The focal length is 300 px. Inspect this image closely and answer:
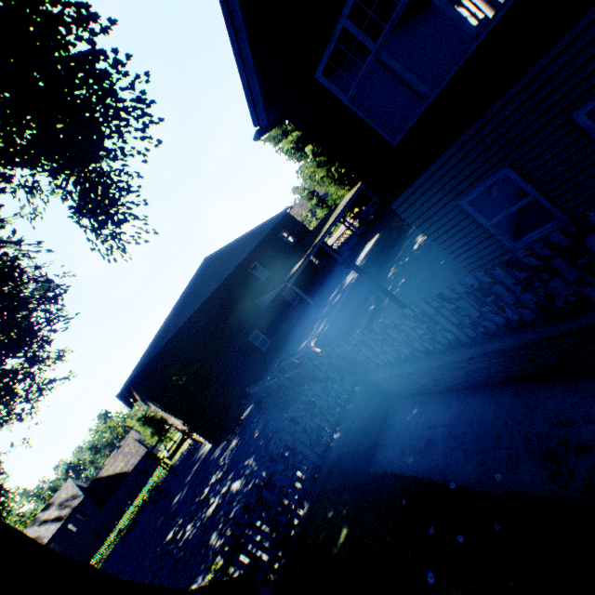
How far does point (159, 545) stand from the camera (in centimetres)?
1528

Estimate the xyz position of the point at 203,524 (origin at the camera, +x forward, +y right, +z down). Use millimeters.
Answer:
(11578, -3672, 8846)

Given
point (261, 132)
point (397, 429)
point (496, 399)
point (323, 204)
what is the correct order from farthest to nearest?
point (323, 204)
point (397, 429)
point (261, 132)
point (496, 399)

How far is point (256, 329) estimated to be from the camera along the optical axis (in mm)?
23547

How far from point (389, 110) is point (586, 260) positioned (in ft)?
22.6

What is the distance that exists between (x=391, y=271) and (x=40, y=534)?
222 feet

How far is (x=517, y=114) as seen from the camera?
4.75 m

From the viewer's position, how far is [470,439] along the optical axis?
17.7 feet

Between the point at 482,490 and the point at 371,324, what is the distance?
29.2 feet

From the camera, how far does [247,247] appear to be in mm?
26203

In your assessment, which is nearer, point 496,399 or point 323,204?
point 496,399

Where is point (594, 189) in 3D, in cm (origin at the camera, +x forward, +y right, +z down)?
(493, 493, -180)

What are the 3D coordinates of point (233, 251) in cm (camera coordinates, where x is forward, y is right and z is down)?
(2550, -546, -394)

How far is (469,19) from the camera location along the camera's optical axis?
15969 millimetres

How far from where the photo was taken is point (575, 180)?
498 cm

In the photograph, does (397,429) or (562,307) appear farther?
(397,429)

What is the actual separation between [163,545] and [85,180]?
57.0 ft

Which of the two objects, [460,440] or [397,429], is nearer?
[460,440]

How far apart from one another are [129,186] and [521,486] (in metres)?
17.2

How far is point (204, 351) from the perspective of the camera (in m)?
21.4

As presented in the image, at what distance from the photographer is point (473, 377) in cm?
584

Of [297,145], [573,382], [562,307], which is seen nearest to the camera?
[562,307]

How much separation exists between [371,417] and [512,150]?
6487 mm
